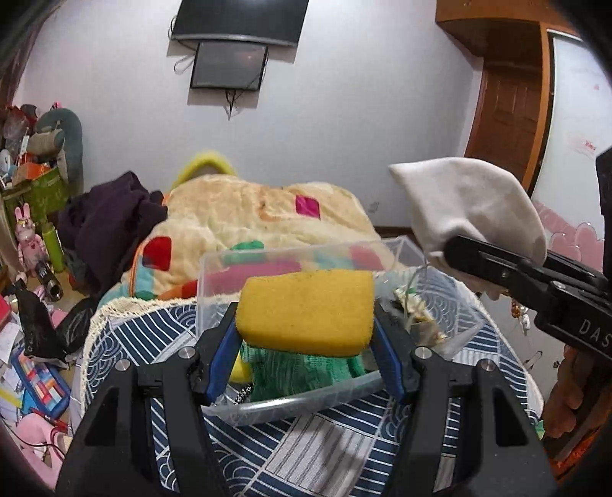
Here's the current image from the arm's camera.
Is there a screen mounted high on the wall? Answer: Yes, a dark screen is mounted high on the wall.
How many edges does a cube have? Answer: Twelve edges.
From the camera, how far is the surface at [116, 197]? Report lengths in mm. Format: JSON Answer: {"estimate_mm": 449}
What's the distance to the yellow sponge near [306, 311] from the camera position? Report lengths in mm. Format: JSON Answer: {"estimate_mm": 101}
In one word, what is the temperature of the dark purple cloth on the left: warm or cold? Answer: Unknown
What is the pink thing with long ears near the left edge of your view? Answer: A toy rabbit.
